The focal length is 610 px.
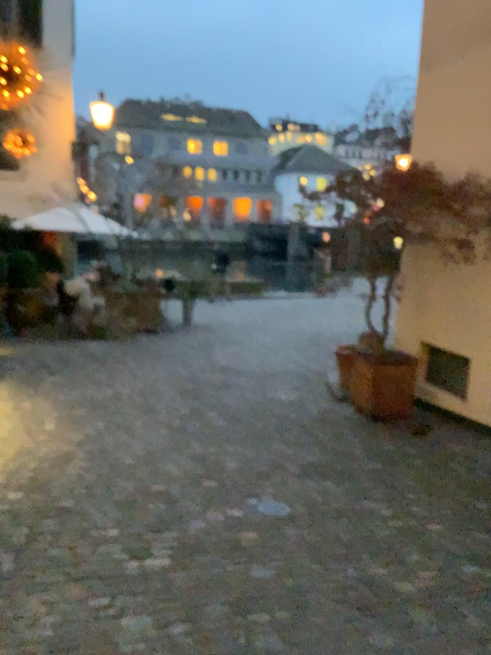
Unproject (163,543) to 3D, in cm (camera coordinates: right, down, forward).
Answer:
(-39, 104, 294)

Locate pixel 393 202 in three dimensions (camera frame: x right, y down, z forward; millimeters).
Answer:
(1198, -1013, 4984)

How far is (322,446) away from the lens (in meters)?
4.71

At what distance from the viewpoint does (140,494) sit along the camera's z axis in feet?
11.6

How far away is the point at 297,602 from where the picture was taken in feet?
8.12

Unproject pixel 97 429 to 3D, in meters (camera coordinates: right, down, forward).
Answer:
(-1.13, 0.79, 4.71)

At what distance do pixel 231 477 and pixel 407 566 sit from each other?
4.44 feet

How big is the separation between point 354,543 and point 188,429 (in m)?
2.12

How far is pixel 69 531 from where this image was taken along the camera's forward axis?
3.00m

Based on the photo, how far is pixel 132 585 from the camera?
8.31ft

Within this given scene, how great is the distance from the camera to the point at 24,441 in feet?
14.4

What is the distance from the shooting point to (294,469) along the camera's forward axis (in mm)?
4146

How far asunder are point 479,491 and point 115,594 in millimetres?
2480

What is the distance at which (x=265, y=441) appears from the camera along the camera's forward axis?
4756mm

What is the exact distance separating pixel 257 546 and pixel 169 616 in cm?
74

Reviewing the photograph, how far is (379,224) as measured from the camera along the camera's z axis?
4912 millimetres
